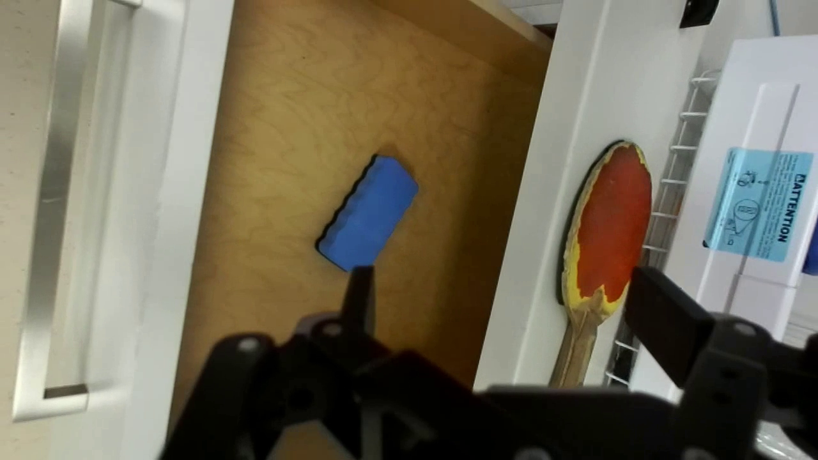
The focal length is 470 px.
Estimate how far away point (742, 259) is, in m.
0.42
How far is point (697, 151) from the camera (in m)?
0.46
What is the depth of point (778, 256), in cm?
40.0
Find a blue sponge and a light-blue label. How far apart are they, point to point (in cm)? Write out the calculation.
Blue sponge: pixel (369, 214), depth ≈ 41.7 cm
Light-blue label: pixel (758, 204), depth ≈ 41.6 cm
Offset across the image ≈ 34.5 cm
Depth offset = 41.7 - 41.6 = 0.1 cm
Straight-line distance = sqrt(offset across the image^2 + depth offset^2) = sqrt(34.5^2 + 0.1^2) = 34.5 cm
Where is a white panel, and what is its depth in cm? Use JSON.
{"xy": [714, 271], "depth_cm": 43.2}
